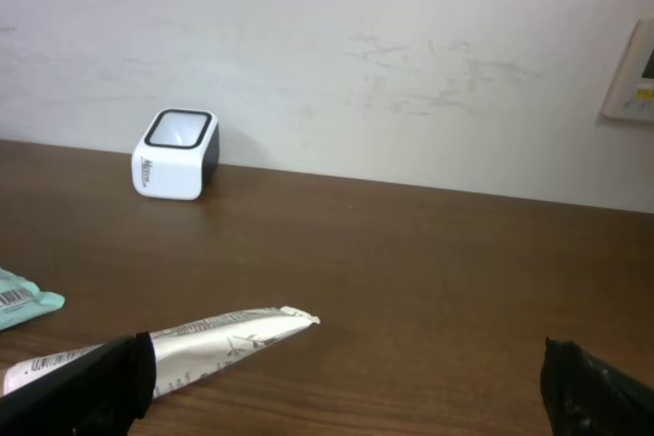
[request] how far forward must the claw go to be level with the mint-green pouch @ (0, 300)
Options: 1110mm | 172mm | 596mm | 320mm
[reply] 172mm
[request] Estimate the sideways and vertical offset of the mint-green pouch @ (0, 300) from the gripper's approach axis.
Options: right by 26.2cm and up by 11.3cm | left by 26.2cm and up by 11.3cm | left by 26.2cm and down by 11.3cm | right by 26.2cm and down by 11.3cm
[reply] left by 26.2cm and down by 11.3cm
